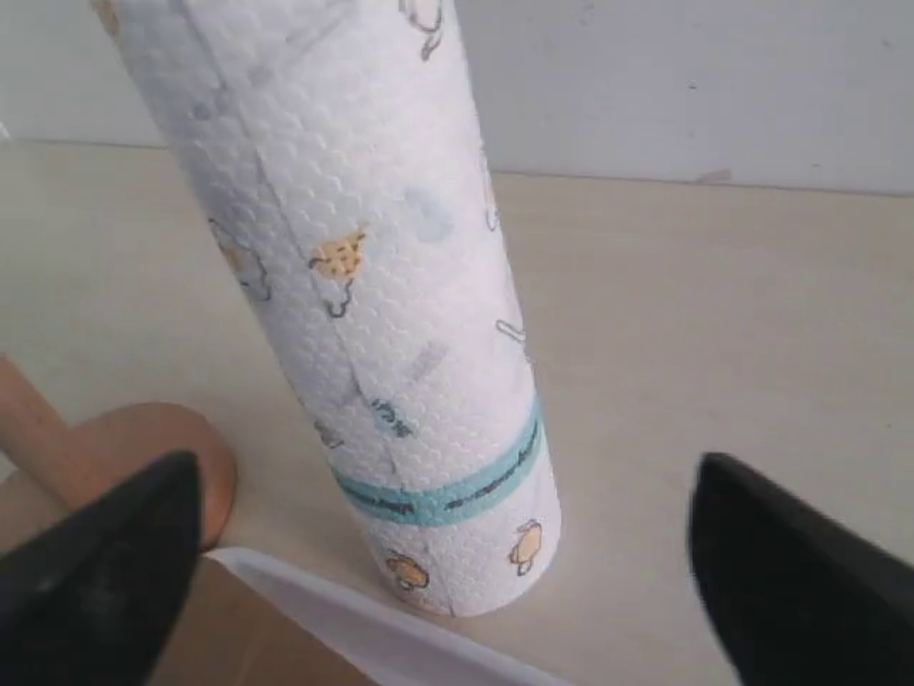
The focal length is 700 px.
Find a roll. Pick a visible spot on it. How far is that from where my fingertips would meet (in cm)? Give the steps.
Where the fingertips would meet: at (451, 501), depth ≈ 12.0 cm
Roll: at (319, 122), depth ≈ 15.2 cm
Ahead = object depth − fingertip depth = 15.2 − 12.0 = 3.2 cm
Right of the fingertips ≈ -2.9 cm
Down from the fingertips ≈ -7.3 cm
Distance = √(ahead² + right² + down²) = √(3.2² + (-2.9)² + (-7.3)²) = 8.5 cm
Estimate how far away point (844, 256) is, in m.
0.381
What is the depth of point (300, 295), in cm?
18.1
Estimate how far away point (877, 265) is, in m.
0.370
